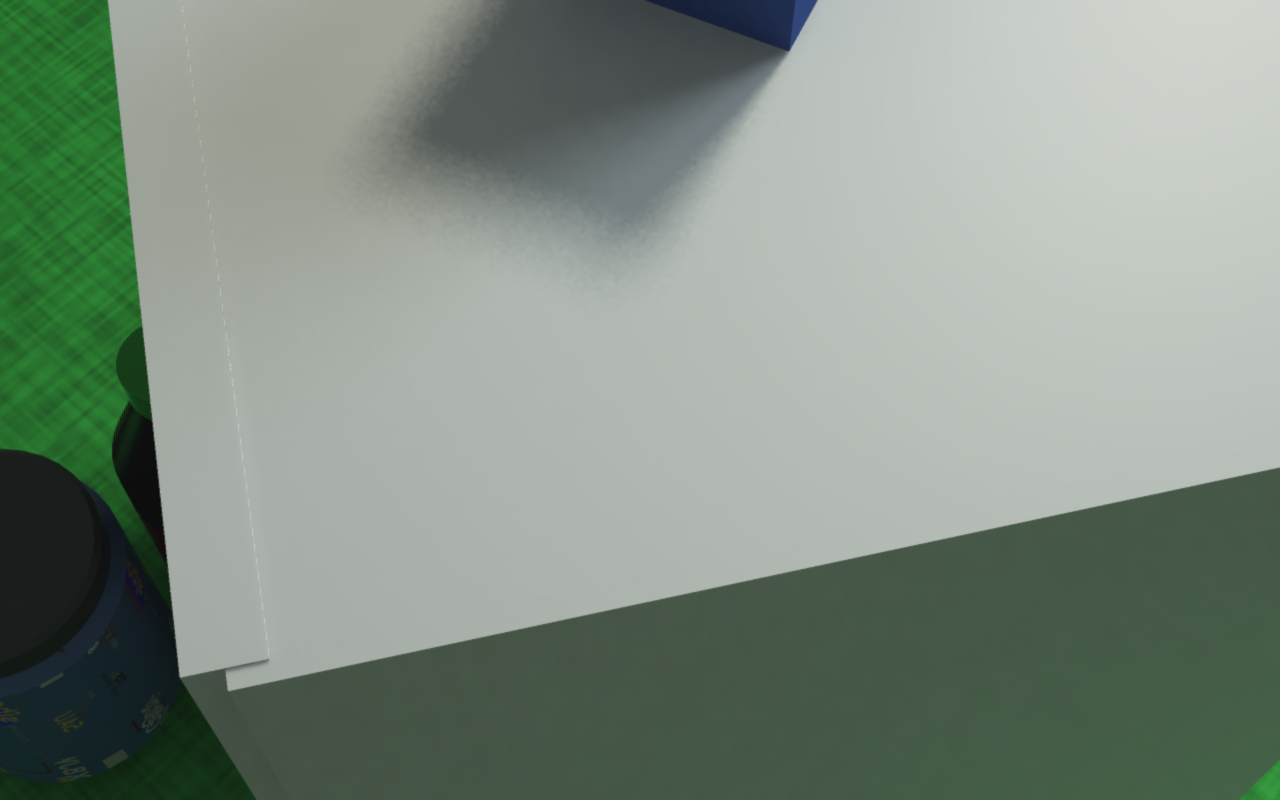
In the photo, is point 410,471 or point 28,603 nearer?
point 410,471

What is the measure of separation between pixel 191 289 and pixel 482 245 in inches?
1.94

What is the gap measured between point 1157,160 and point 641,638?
0.125 m

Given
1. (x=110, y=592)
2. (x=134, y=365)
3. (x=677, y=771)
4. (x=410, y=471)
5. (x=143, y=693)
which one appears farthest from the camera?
(x=143, y=693)

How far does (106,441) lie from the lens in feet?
2.303

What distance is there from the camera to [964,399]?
0.926ft

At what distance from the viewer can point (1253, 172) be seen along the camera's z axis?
1.001ft

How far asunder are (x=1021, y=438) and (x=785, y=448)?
3.8cm

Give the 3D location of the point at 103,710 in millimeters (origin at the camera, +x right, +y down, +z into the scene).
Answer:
(-183, 106, 594)

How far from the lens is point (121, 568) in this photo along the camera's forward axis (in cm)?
57.4

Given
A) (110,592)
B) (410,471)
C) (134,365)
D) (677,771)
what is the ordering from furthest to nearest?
(110,592) > (134,365) > (677,771) > (410,471)

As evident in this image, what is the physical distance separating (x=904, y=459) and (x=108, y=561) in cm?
36.3

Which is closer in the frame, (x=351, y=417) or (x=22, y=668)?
(x=351, y=417)

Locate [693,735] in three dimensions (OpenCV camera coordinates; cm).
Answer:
(1.0, 6.3, 32.4)

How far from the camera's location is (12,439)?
0.702 m

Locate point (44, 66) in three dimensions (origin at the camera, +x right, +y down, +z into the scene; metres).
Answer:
(-0.273, -0.153, 0.799)

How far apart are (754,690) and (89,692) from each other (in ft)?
1.114

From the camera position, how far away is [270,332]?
28.8cm

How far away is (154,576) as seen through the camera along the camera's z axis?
2.207ft

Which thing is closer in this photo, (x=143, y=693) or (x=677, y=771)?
(x=677, y=771)

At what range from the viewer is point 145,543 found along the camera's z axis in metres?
0.680

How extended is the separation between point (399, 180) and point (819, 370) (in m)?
0.081

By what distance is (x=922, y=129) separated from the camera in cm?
31.0
